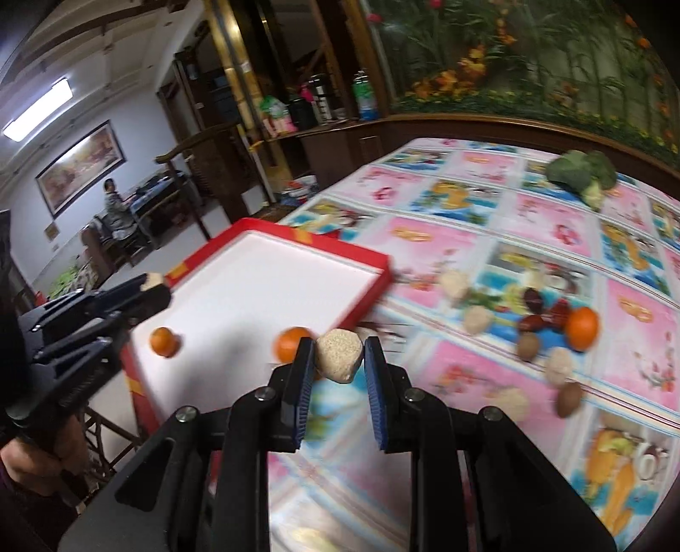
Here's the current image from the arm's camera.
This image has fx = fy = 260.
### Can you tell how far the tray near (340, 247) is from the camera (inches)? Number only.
11.0

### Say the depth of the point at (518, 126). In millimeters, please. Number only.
792

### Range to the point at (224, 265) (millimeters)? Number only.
339

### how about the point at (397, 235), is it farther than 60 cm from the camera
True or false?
False.

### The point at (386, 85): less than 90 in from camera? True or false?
True.

